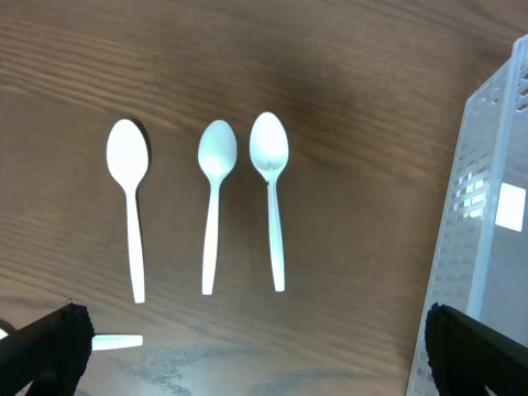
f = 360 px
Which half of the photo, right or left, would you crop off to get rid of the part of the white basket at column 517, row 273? right
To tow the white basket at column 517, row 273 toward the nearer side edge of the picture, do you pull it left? no
